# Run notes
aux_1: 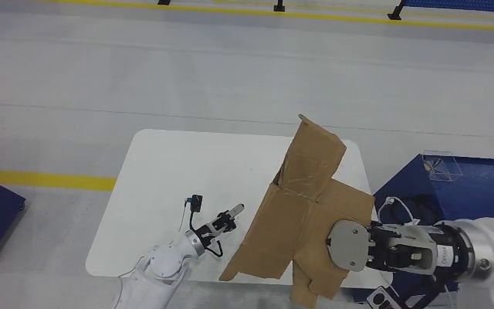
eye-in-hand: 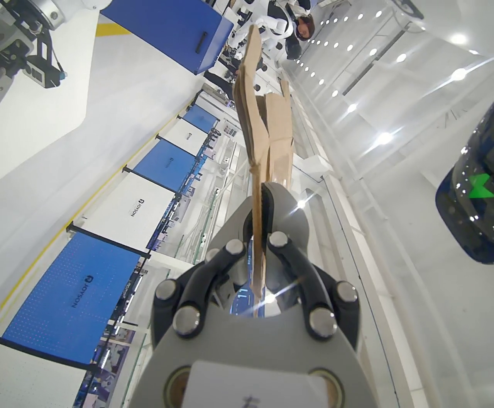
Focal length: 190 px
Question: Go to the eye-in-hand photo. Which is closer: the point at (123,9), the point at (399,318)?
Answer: the point at (123,9)

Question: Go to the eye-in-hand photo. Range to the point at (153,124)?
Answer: 4.04 meters

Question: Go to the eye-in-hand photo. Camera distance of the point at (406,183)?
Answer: 3.34 meters

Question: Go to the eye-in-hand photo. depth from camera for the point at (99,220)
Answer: 2.90 meters

